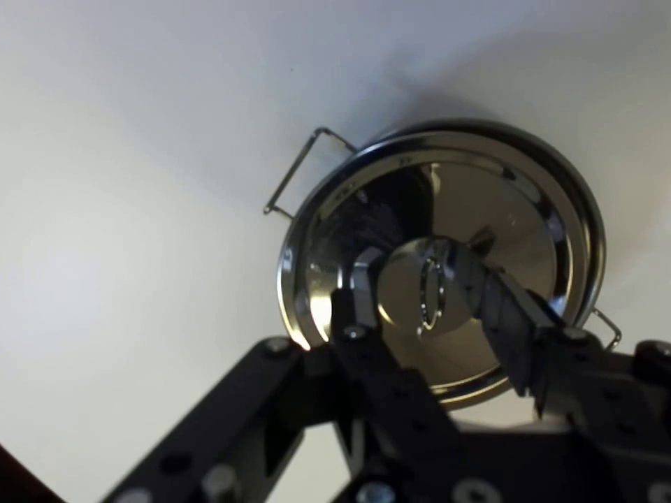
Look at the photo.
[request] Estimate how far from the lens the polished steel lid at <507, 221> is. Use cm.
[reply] ~18.0 cm
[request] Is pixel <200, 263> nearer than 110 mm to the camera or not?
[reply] no
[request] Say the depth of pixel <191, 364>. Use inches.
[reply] ~9.1 in
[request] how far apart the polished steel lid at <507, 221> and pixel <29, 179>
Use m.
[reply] ~0.182 m
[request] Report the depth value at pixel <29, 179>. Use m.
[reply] ~0.201 m
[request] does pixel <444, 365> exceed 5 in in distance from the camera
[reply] yes
